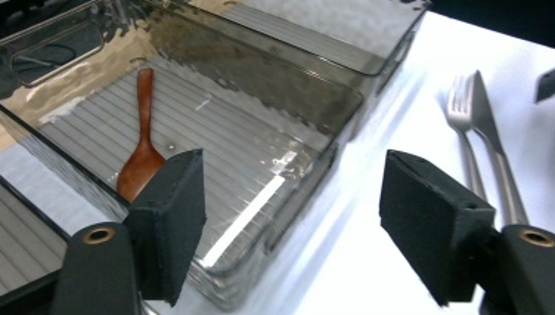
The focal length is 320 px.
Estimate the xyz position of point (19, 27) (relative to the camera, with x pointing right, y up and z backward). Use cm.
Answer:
(-130.2, 65.7, -155.1)

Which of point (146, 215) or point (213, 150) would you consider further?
point (213, 150)

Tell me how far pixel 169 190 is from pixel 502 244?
7.3 cm

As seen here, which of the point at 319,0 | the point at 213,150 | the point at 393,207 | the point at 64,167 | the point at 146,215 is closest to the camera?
the point at 146,215

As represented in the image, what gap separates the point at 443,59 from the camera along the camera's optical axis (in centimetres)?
38.2

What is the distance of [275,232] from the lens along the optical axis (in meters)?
0.19

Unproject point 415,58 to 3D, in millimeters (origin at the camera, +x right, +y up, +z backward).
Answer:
(163, 117, -381)

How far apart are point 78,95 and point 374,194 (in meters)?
0.29

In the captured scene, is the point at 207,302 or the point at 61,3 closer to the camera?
the point at 207,302

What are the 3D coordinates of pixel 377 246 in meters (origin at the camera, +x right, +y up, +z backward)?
(0.072, -0.065, -0.237)

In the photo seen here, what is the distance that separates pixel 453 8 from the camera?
1.845 feet

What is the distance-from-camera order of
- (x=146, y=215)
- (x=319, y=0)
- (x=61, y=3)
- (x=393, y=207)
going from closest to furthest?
(x=146, y=215)
(x=393, y=207)
(x=319, y=0)
(x=61, y=3)

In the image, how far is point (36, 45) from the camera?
0.860ft

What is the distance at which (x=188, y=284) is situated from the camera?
211 mm

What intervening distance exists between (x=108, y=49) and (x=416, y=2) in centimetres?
31.7

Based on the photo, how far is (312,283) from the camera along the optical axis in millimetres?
218

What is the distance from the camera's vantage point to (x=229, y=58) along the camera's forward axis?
0.913 feet

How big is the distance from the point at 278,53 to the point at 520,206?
0.23m

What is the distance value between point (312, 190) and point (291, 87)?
0.276ft

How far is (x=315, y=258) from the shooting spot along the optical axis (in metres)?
0.23

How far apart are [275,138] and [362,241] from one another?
11.5 centimetres

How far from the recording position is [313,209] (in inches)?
9.90

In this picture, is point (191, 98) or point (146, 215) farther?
point (191, 98)
